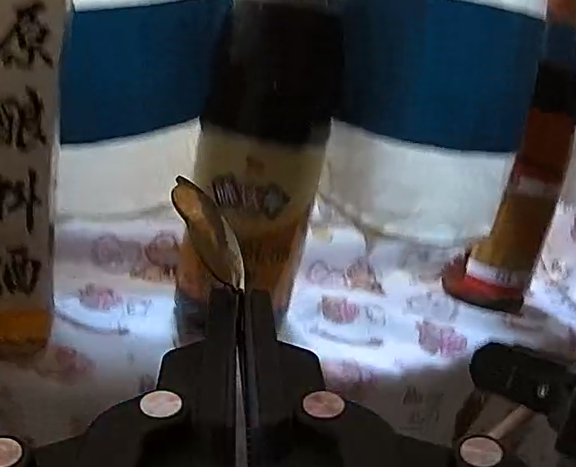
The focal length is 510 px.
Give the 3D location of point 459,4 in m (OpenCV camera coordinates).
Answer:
(0.071, -0.089, 0.182)

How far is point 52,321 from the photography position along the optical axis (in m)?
0.206

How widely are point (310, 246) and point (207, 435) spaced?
25.8 cm

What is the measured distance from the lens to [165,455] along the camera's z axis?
75 mm

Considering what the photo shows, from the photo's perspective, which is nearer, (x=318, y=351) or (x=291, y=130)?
(x=291, y=130)

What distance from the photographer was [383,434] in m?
0.076

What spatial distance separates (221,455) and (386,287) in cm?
26.6

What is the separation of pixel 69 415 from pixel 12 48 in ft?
0.473

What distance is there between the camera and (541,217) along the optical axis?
11.74 inches

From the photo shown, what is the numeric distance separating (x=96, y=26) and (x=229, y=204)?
0.096m

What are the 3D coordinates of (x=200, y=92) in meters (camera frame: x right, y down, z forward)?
(-0.040, -0.065, 0.229)

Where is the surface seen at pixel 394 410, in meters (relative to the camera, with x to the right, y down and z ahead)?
(0.056, 0.091, 0.249)

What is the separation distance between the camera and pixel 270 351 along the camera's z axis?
0.323 ft

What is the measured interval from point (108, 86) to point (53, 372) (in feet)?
0.414

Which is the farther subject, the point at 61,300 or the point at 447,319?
the point at 447,319

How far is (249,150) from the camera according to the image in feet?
0.692

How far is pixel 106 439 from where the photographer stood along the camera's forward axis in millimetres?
71

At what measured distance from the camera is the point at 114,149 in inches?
8.87

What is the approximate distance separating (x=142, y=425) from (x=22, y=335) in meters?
0.146

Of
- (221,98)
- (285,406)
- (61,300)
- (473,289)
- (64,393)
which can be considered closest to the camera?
(285,406)

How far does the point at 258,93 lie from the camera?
0.206m

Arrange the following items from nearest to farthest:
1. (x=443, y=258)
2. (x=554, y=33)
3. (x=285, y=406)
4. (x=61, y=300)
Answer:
(x=285, y=406), (x=61, y=300), (x=554, y=33), (x=443, y=258)

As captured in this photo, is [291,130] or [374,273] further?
[374,273]
